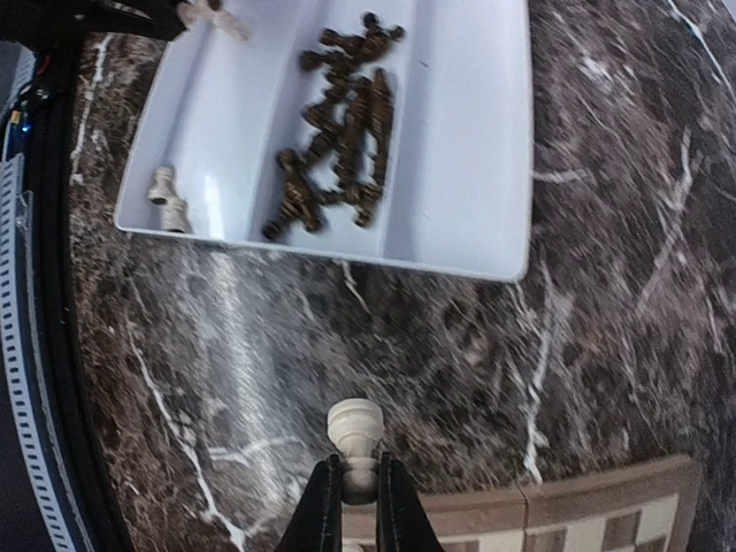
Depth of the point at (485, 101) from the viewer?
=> 247 mm.
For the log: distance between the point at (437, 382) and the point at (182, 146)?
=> 251 mm.
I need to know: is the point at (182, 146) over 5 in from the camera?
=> Yes.
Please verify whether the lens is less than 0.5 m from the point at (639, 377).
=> Yes.
